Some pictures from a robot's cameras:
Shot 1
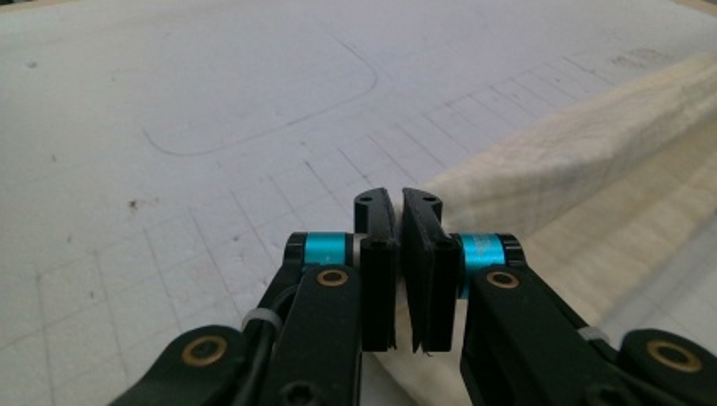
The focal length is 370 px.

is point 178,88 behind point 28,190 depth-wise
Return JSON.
{"result": true}

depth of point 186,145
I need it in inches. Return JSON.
{"result_in": 7.5}

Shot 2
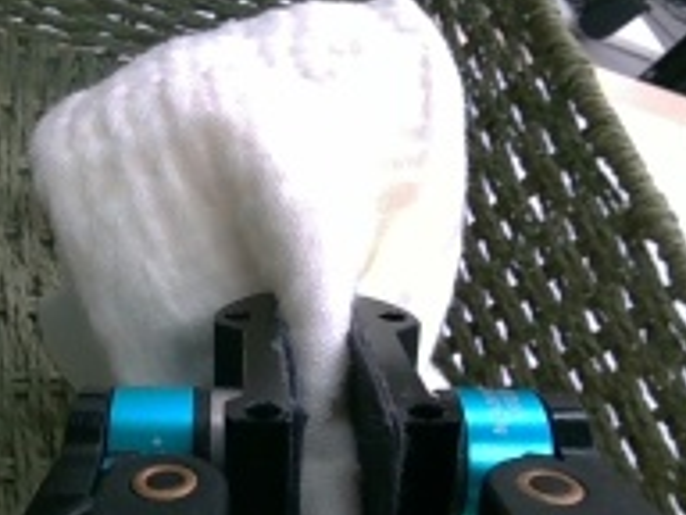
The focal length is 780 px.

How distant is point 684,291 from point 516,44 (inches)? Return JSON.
{"result_in": 3.7}

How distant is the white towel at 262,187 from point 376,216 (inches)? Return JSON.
{"result_in": 1.0}

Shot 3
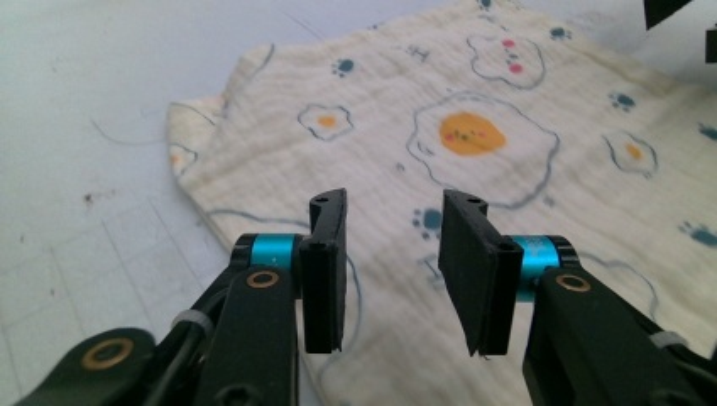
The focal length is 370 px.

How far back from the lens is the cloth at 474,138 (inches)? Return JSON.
{"result_in": 7.8}

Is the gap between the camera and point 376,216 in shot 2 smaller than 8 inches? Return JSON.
{"result": true}

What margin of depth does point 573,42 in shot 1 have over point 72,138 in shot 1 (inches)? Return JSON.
{"result_in": 4.0}

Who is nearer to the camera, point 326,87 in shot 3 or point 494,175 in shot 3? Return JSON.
{"result": "point 494,175 in shot 3"}

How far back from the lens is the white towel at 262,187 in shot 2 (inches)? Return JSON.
{"result_in": 4.5}

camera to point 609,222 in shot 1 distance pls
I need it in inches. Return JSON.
{"result_in": 6.8}

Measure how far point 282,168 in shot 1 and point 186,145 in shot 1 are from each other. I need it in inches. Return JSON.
{"result_in": 2.1}

